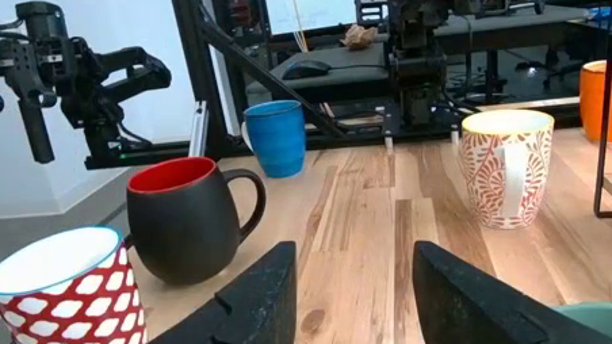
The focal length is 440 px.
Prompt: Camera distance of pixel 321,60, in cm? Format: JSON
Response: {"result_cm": 133.7}

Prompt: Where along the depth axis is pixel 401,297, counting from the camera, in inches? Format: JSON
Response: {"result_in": 14.5}

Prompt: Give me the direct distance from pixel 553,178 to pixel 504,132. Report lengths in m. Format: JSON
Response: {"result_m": 0.185}

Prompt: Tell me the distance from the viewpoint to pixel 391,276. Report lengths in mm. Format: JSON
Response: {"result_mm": 397}

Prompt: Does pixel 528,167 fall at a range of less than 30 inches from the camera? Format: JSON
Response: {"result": true}

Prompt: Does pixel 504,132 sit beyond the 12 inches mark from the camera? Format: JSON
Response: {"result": true}

